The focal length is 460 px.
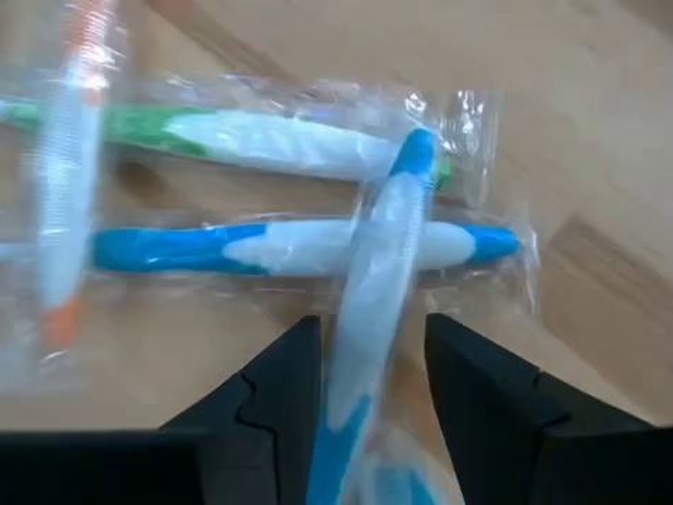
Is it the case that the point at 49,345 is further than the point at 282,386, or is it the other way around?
the point at 49,345

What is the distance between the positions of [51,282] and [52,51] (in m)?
0.064

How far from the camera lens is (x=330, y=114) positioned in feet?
0.366

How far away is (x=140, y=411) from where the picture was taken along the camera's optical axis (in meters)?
0.126

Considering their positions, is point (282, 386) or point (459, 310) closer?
point (282, 386)

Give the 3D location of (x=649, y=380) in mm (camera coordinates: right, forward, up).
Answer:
(75, 107, -31)

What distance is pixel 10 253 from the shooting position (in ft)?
0.400

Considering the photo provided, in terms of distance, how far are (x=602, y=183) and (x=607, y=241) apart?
0.014 meters

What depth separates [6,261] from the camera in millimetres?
125

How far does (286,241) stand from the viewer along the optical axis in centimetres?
10.8

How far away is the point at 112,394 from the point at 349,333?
75 millimetres

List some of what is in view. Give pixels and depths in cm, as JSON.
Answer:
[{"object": "blue-and-white toothbrush", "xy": [377, 260], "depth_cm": 9.6}]

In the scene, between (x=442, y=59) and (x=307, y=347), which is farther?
(x=442, y=59)

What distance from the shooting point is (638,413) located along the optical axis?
0.353 ft

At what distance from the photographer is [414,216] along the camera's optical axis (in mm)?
96

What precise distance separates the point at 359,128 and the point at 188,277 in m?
0.059

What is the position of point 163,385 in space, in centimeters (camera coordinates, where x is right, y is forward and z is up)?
(-4.7, 12.4, -3.6)

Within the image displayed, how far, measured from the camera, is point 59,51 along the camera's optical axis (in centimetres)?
12.2
